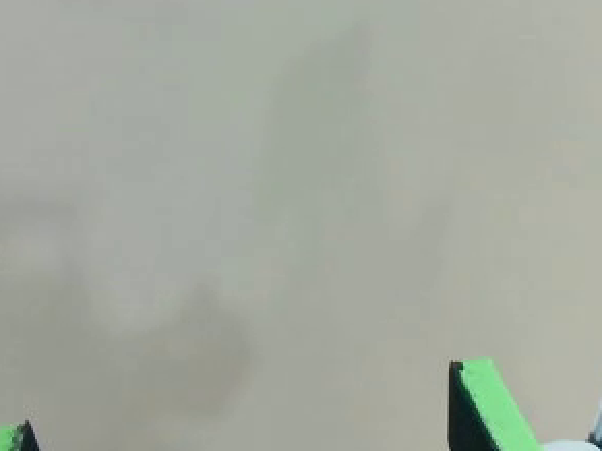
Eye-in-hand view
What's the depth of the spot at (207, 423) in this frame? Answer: 348 mm.
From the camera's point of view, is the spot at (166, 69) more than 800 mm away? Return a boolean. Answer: False
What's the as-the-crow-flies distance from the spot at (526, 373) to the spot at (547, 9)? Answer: 213 mm.
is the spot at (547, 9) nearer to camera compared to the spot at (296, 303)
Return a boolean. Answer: False
